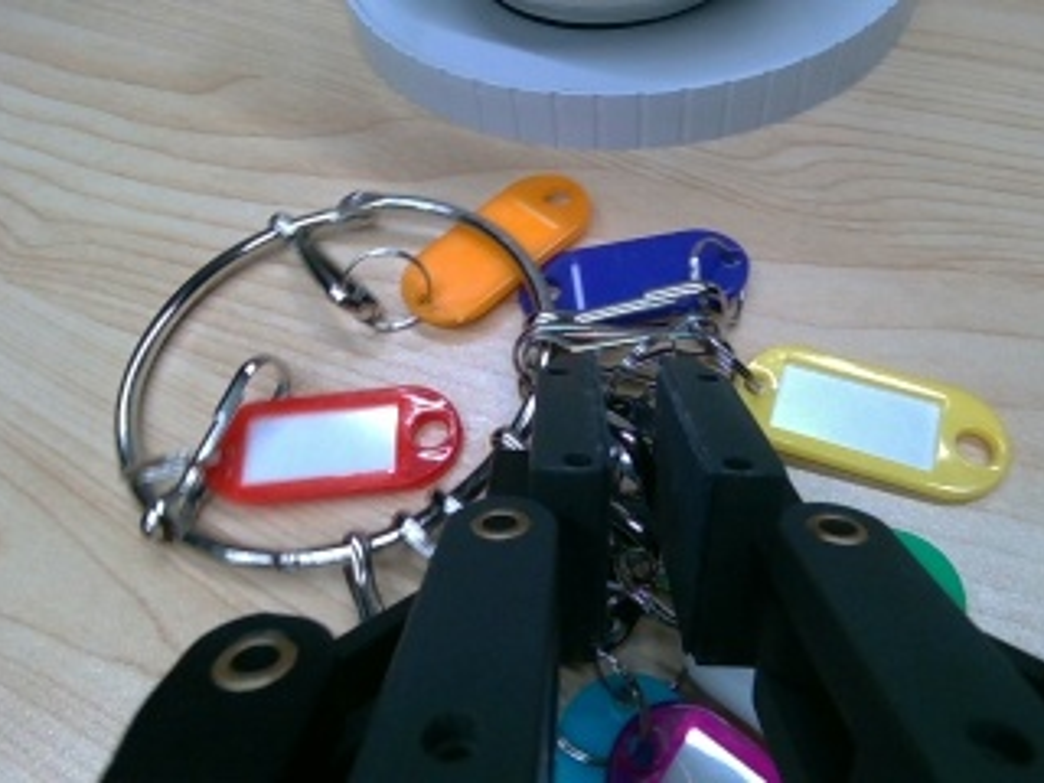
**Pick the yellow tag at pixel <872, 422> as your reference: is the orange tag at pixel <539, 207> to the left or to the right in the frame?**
Left

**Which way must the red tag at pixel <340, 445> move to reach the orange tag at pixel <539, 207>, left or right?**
Right

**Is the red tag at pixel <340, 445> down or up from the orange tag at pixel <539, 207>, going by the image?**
Down

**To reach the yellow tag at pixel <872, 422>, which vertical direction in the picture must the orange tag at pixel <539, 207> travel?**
Down

